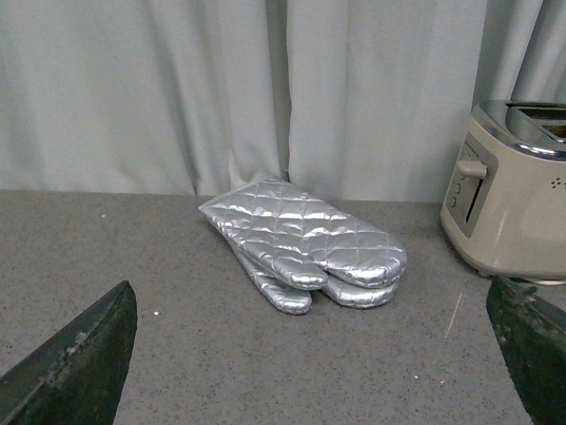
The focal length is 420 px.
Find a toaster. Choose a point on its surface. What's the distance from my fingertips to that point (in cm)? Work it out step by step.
Where the fingertips would meet: at (310, 290), depth ≈ 10.2 cm
Toaster: at (524, 205), depth ≈ 46.8 cm
Ahead = object depth - fingertip depth = 46.8 - 10.2 = 36.6 cm
Right of the fingertips ≈ 27.8 cm
Down from the fingertips ≈ -2.8 cm
Straight-line distance = √(ahead² + right² + down²) = √(36.6² + 27.8² + (-2.8)²) = 46.0 cm
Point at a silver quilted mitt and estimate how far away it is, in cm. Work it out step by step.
Location: (290, 238)
Edges: (203, 204), (388, 300)
Span in the image = √((388 - 203)² + (300 - 204)²) = 208 px
Real span ≈ 28.2 cm
Depth = focal length · real span / span in the image = 420 · 28.2 / 208 = 56.9 cm
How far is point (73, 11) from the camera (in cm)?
54.3
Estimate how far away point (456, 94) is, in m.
0.587
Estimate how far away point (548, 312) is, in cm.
8.1
